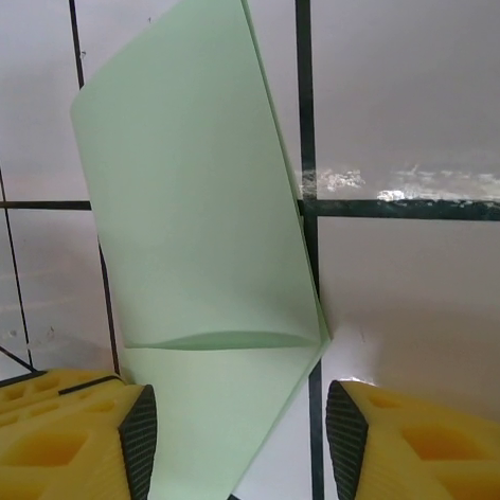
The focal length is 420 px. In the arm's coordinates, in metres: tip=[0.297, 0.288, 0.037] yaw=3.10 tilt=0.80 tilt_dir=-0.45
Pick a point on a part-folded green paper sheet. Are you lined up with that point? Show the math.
Part-folded green paper sheet: pixel (192, 184)
Where the gripper would land, going straight down: (305, 366)
Offset right in the picture ≈ -0.040 m
Offset up in the picture ≈ 0.048 m
Picture right, in the arm's axes = (cos(yaw), sin(yaw)) = (cos(3.10), sin(3.10)) = (-0.999, 0.042)
Picture up, in the arm's axes = (-sin(yaw), cos(yaw)) = (-0.042, -0.999)
Move = offset right · picture right + offset up · picture up = -0.040 · (-0.999, 0.042) + 0.048 · (-0.042, -0.999) = (0.038, -0.050) m
New position = tip + move = (0.297, 0.288) + (0.038, -0.050) = (0.335, 0.238) m
Distance to move = √(0.038² + (-0.050)²) = 0.063 m
Lined up (within 0.02 m)? 0.063 ≥ 0.02, so no
